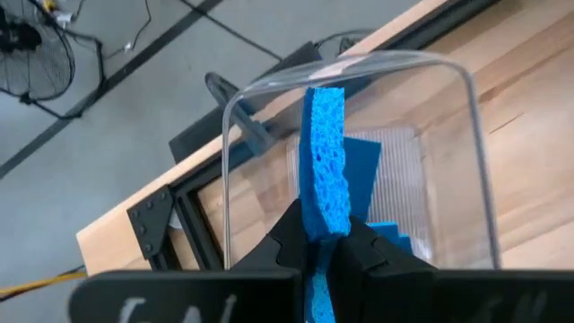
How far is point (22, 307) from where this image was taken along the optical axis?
162.3cm

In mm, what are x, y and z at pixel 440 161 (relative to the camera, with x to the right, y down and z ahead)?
(132, -3, 251)

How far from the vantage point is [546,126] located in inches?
9.05

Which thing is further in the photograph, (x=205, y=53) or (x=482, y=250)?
(x=205, y=53)

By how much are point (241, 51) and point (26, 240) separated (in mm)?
1631

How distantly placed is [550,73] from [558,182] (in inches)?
3.48

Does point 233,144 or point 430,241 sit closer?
point 430,241

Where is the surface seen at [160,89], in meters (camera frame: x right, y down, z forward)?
(-0.630, -0.369, 1.421)

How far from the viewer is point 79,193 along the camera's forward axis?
1543mm

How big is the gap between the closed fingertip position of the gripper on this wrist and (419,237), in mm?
180

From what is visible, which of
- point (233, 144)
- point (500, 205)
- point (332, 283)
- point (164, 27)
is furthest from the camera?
point (164, 27)

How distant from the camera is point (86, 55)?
157.6 cm

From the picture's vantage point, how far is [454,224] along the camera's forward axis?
24.4cm

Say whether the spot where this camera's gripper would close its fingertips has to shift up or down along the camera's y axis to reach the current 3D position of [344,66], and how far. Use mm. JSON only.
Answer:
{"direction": "up", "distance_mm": 82}

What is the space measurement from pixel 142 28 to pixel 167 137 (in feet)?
2.02

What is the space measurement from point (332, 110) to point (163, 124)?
1.45 m

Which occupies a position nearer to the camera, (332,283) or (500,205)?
(332,283)

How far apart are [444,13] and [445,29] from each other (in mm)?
12

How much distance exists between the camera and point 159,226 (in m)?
0.31

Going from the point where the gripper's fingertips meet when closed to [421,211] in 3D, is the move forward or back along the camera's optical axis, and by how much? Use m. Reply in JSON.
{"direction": "forward", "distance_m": 0.143}

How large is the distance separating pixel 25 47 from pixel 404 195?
1733mm

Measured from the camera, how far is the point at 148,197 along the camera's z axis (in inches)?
12.39

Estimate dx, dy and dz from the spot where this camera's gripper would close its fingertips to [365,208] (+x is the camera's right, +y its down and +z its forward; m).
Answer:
(0.056, 0.019, 0.143)

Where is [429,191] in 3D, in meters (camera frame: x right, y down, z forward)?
(0.122, 0.024, 0.252)

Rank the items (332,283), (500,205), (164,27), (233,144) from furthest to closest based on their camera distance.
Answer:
(164,27) > (233,144) > (500,205) > (332,283)

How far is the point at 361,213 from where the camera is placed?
0.25 meters

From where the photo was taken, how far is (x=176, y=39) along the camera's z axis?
1417mm
